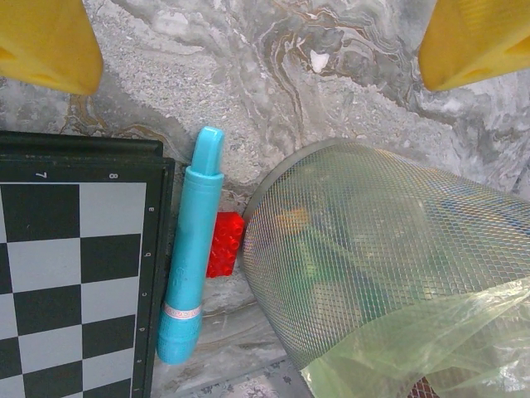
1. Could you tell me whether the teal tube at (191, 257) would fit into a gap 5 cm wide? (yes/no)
Yes.
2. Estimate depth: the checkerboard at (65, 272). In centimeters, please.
Approximately 22.4 cm.
